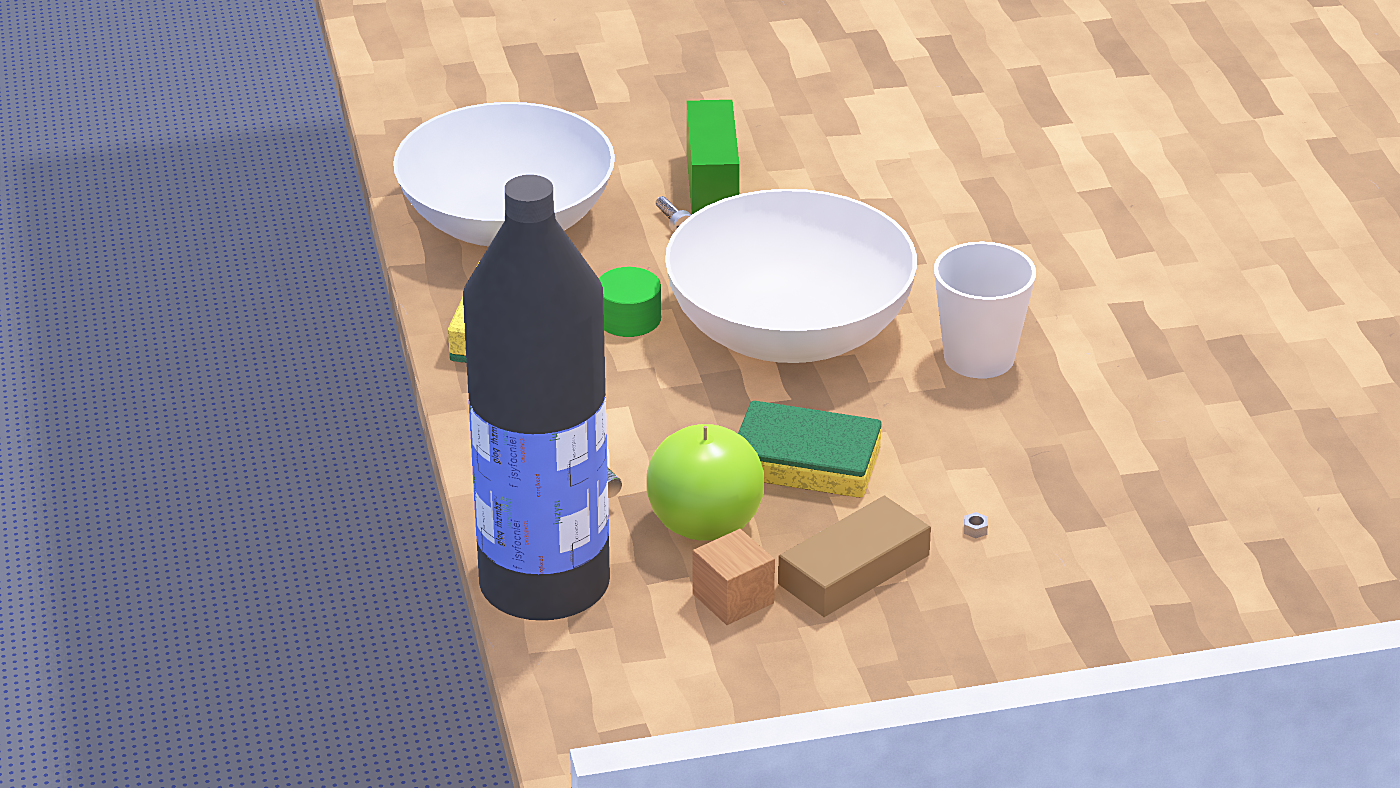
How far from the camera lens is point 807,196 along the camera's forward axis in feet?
7.660

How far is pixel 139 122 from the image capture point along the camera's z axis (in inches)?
151.53

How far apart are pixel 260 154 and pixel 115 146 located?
0.182 m

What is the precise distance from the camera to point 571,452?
76.99 inches

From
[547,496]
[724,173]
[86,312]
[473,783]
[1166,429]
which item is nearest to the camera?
[547,496]

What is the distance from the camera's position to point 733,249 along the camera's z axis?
2334 mm

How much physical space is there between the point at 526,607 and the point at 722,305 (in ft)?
1.225

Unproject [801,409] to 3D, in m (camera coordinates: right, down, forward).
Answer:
(0.072, 0.011, 2.175)

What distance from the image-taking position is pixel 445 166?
243.6 cm

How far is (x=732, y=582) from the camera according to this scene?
2.008 meters

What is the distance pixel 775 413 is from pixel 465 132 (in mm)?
428

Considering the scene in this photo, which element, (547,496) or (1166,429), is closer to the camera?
(547,496)

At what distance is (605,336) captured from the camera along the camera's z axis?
2.289 meters

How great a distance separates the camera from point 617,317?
2.278m

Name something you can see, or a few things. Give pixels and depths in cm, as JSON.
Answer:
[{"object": "bowl", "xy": [494, 150], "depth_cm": 245.4}]

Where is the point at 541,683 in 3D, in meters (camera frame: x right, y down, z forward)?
(-0.102, 0.186, 1.982)

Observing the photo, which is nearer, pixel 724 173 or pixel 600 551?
pixel 600 551

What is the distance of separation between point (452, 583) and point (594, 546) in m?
1.139
